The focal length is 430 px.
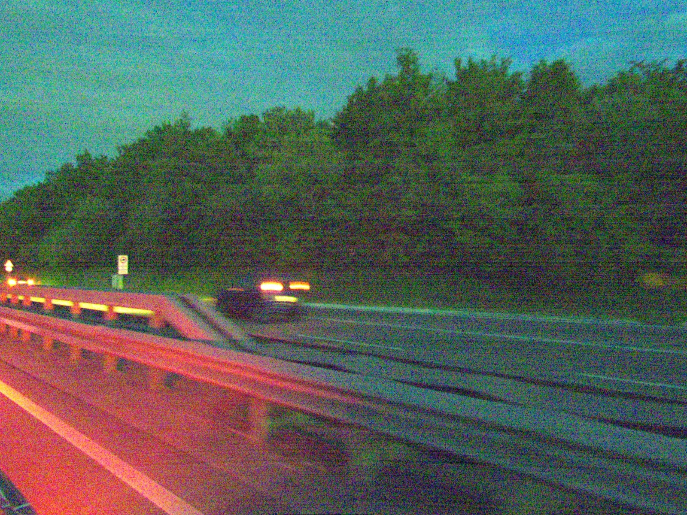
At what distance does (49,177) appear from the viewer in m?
68.1

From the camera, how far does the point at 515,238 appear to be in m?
19.7

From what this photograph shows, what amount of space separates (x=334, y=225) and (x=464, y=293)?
41.4 feet

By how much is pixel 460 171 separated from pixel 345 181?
710 cm

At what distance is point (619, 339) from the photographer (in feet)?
33.8

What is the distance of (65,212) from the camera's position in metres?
69.7

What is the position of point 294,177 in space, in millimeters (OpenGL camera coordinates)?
(-3284, 5193, -28522)

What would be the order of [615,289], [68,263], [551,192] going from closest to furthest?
[615,289]
[551,192]
[68,263]

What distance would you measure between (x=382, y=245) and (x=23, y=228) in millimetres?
64281

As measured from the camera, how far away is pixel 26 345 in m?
8.16

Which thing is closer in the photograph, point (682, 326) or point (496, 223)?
point (682, 326)

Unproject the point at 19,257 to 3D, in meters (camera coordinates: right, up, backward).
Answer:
(-47.55, 0.00, -61.00)

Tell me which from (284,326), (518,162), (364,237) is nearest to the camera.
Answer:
(284,326)

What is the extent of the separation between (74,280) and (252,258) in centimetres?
2913

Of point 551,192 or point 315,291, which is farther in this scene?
point 551,192

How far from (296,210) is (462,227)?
1095 centimetres

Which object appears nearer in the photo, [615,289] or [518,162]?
[615,289]

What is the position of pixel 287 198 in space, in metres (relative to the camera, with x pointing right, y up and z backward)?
(-3.29, 3.36, -24.90)

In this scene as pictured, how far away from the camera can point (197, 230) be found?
38.6 meters

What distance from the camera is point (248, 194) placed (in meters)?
30.8

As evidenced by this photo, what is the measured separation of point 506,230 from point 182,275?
85.9 feet

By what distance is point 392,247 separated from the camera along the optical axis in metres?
23.6

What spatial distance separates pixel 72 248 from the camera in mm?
45691
